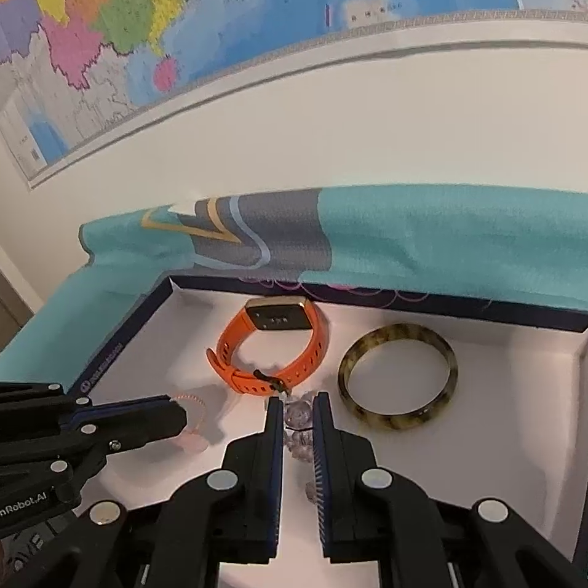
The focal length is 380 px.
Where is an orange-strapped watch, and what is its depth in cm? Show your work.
Position in the image: (263, 312)
Edge pixels: (234, 390), (311, 301)
Size in pixels = sqrt((311 - 234)^2 + (390 - 301)^2) = 118 px
Physical size ≈ 6.7 cm
Distance from the camera = focal length * physical size / size in pixels = 380 * 6.7 / 118 = 21.6 cm
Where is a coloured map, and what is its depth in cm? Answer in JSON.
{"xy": [140, 32], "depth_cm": 24.0}
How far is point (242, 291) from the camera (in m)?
0.259
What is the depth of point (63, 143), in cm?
41.2
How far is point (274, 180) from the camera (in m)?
0.304
